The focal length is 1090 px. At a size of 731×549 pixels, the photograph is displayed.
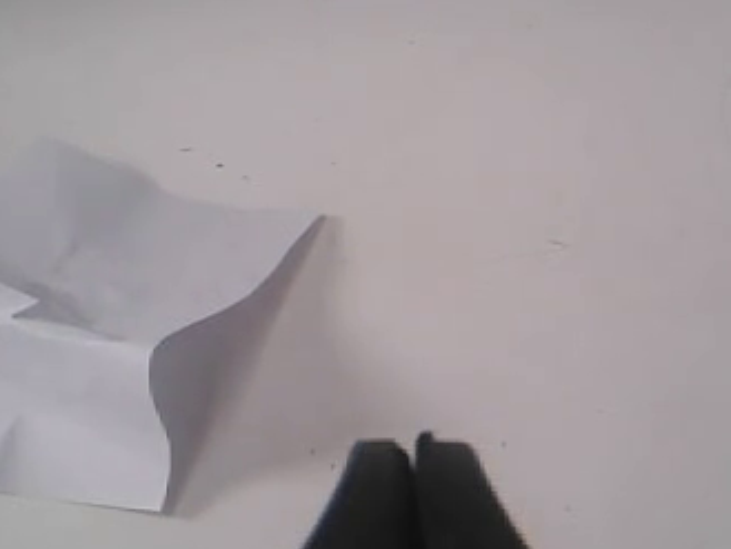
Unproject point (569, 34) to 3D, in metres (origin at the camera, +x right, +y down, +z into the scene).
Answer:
(0.080, -0.094, 0.424)

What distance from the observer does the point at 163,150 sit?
1.275 ft

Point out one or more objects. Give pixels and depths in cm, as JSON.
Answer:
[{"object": "crumpled white paper sheet", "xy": [47, 325], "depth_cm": 29.7}]

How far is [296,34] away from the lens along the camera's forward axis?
43.8 centimetres

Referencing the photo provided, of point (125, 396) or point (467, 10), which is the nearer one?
point (125, 396)

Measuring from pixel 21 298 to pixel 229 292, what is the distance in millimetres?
58

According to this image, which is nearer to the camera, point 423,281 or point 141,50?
point 423,281

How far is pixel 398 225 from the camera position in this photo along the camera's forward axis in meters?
0.35

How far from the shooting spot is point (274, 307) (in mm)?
329

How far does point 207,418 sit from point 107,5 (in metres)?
0.23

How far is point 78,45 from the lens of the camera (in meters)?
0.44

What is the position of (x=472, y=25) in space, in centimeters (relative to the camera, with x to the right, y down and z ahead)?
(4.3, -10.0, 43.4)

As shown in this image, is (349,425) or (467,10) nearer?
(349,425)

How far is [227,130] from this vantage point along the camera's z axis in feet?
1.29

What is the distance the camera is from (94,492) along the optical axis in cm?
28.6

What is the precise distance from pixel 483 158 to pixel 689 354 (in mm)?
105

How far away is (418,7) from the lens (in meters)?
0.45

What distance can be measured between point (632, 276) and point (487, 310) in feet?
0.15
